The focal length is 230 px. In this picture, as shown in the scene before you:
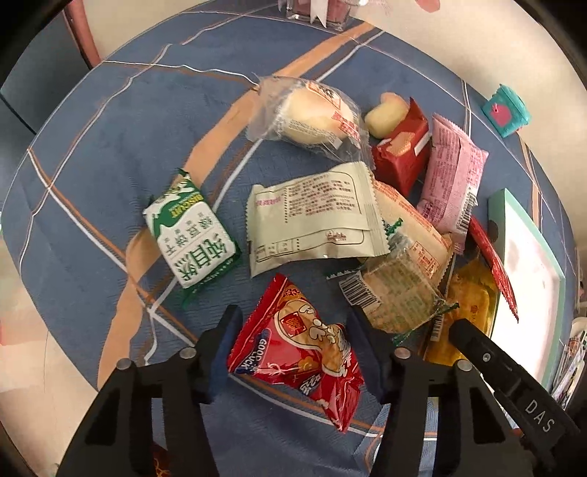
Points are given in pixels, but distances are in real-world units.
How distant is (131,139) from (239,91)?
0.116 m

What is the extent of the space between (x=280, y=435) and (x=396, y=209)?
0.572 ft

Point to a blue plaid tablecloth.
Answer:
(91, 176)

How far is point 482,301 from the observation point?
10.8cm

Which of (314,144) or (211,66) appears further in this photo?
(211,66)

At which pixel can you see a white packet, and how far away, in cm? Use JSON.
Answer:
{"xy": [315, 217], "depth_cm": 12.3}

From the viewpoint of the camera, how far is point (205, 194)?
0.504 ft

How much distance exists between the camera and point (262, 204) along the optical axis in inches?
5.59

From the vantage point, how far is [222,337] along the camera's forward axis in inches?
3.32

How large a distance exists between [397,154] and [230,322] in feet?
0.483

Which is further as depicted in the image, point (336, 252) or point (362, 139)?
point (362, 139)

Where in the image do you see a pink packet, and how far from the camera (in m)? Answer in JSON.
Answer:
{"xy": [451, 180], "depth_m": 0.130}

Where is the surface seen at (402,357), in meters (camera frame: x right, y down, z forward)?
(0.041, 0.039, 0.069)

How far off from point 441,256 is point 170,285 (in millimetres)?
185

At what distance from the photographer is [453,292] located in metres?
0.130

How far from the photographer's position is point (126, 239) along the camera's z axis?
0.460ft

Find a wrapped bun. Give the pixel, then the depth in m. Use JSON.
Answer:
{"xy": [315, 117], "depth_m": 0.130}

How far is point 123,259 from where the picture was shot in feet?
0.449

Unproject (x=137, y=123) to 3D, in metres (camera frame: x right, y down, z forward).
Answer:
(-0.158, -0.131, 0.161)

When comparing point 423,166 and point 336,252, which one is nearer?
point 336,252

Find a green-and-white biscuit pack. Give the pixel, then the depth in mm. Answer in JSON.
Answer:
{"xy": [191, 235], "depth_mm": 123}

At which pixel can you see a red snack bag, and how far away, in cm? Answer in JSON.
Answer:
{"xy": [304, 356], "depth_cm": 9.3}

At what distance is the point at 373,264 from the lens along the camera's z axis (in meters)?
0.123
